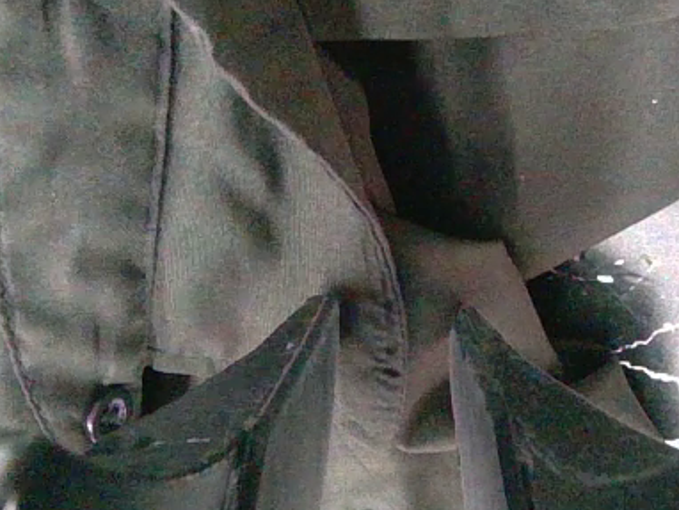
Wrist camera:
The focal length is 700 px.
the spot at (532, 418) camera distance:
8.2 cm.
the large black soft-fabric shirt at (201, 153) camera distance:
13.0 cm.
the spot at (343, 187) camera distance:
12.7 cm.
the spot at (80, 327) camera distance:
13.9 cm.
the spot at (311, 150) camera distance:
12.0 cm.
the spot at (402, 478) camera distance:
17.3 cm.
